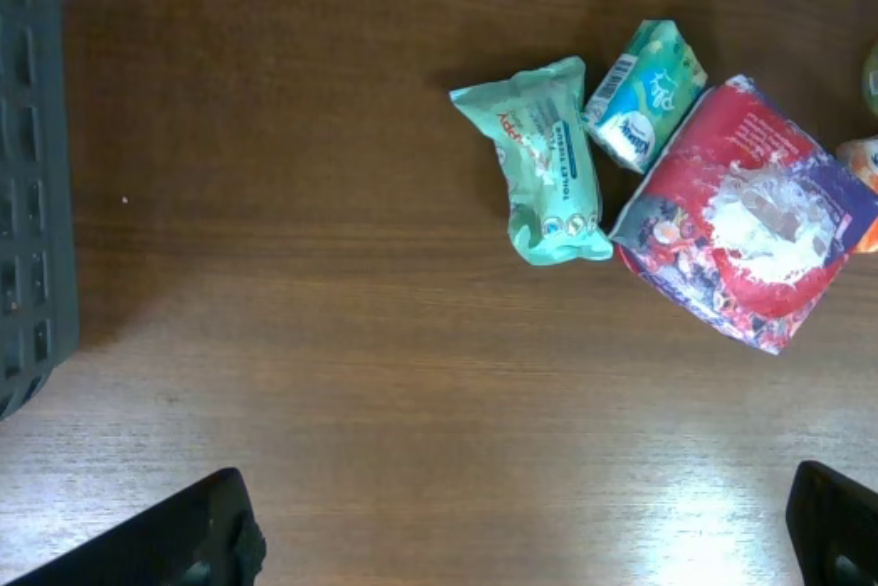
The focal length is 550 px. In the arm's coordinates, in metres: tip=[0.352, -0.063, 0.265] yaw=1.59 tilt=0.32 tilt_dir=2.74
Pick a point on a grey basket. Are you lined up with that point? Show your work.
Grey basket: at (31, 294)
Spot straight below the gripper: (465, 288)
Offset right in the picture ≈ -0.229 m
Offset up in the picture ≈ 0.006 m
Picture right, in the arm's axes = (cos(yaw), sin(yaw)) = (cos(1.59), sin(1.59)) = (-0.019, 1.000)
Picture up, in the arm's axes = (-sin(yaw), cos(yaw)) = (-1.000, -0.019)
Move = offset right × picture right + offset up × picture up = -0.229 × (-0.019, 1.000) + 0.006 × (-1.000, -0.019) = (-0.002, -0.229) m
New position = tip + move = (0.352, -0.063) + (-0.002, -0.229) = (0.350, -0.292) m
Distance to move = √((-0.002)² + (-0.229)²) = 0.229 m
Lined up (within 0.02 m)? 0.229 ≥ 0.02, so no
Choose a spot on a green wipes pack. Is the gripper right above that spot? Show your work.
Green wipes pack: at (524, 109)
Spot straight below the gripper: (465, 288)
Offset right in the picture ≈ 0.033 m
Offset up in the picture ≈ 0.108 m
Picture right, in the arm's axes = (cos(yaw), sin(yaw)) = (cos(1.59), sin(1.59)) = (-0.019, 1.000)
Picture up, in the arm's axes = (-sin(yaw), cos(yaw)) = (-1.000, -0.019)
Move = offset right × picture right + offset up × picture up = 0.033 × (-0.019, 1.000) + 0.108 × (-1.000, -0.019) = (-0.109, 0.031) m
New position = tip + move = (0.352, -0.063) + (-0.109, 0.031) = (0.243, -0.032) m
Distance to move = √((-0.109)² + 0.031²) = 0.113 m
Lined up (within 0.02 m)? 0.113 ≥ 0.02, so no
